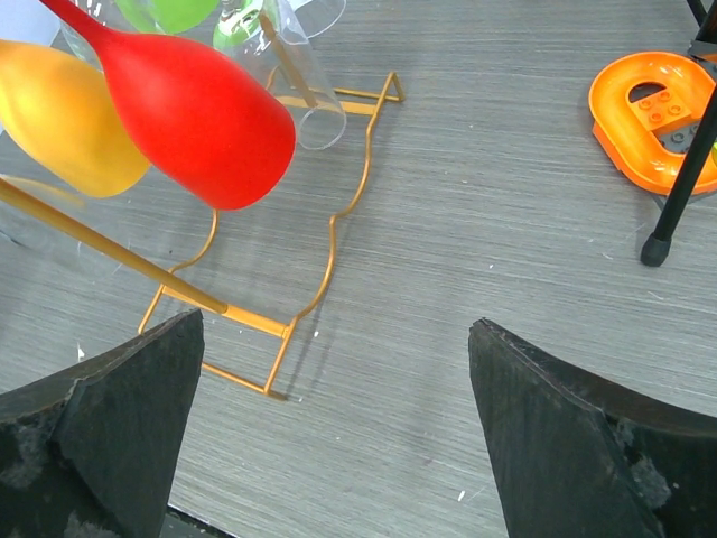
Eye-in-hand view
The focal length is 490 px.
Input: From this vantage point, how far off is pixel column 639, row 159?
Options: 11 inches | 16 inches
Output: 16 inches
Input: What's the z-distance of pixel column 130, row 257 from the camera?
Options: 13 inches | 43 inches | 19 inches | 29 inches
Output: 13 inches
Input: Find the distance between pixel column 239, row 46 and the camera.
Options: 15 inches | 23 inches | 48 inches | 33 inches
Output: 15 inches
Input: Need to know the nearer one: pixel column 94, row 307 or pixel column 557, row 418.
Options: pixel column 94, row 307 | pixel column 557, row 418
Output: pixel column 557, row 418
Input: Between pixel column 150, row 83 and pixel column 55, row 432, what's the distance?
Options: 13 inches | 8 inches | 21 inches | 5 inches
Output: 8 inches
Input: If I'm looking through this camera, how far away is pixel column 150, row 83?
Options: 2 inches | 3 inches | 5 inches | 9 inches
Output: 9 inches
